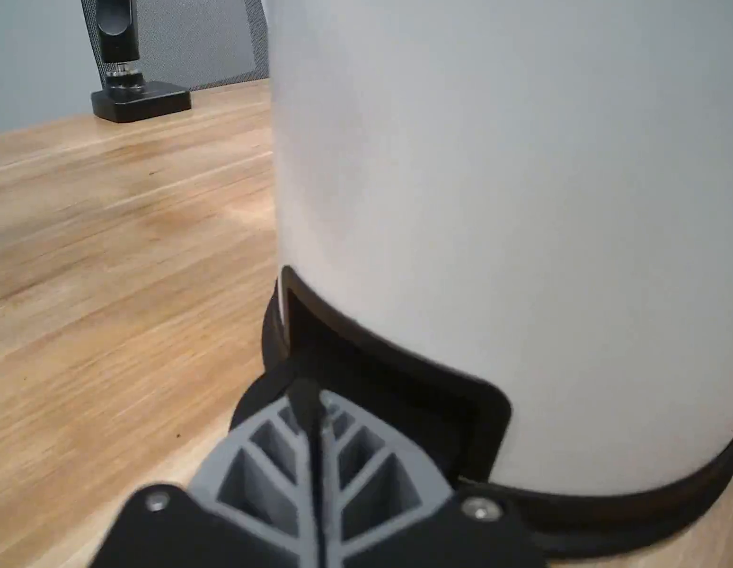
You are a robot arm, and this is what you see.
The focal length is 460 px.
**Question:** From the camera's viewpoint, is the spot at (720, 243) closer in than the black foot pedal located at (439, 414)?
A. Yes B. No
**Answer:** A. Yes

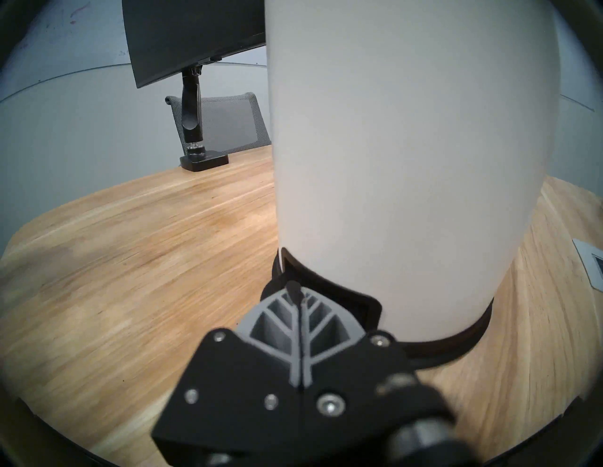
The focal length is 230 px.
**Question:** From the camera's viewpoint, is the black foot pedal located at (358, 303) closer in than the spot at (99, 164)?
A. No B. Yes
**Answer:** B. Yes

